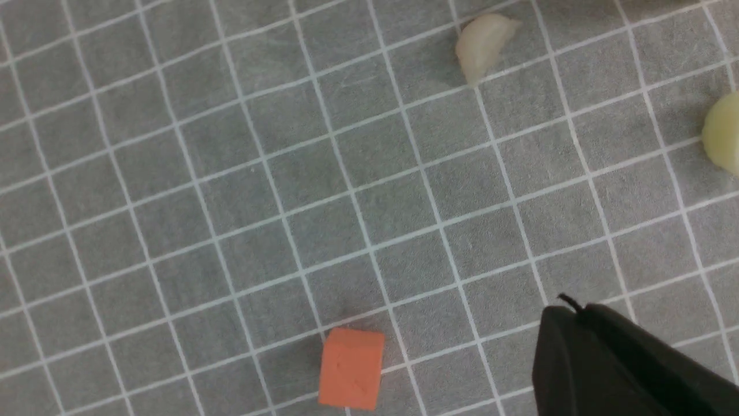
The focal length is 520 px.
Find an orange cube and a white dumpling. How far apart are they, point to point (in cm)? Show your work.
Orange cube: at (351, 377), depth ≈ 30.9 cm
White dumpling: at (484, 43), depth ≈ 33.2 cm
Offset across the image ≈ 22.2 cm
Depth offset = 33.2 - 30.9 = 2.3 cm
Straight-line distance = sqrt(offset across the image^2 + depth offset^2) = sqrt(22.2^2 + 2.3^2) = 22.3 cm
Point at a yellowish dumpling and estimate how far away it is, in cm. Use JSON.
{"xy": [721, 141], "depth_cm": 30.9}
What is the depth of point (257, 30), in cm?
34.7
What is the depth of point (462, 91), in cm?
33.5
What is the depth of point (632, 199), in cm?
32.5
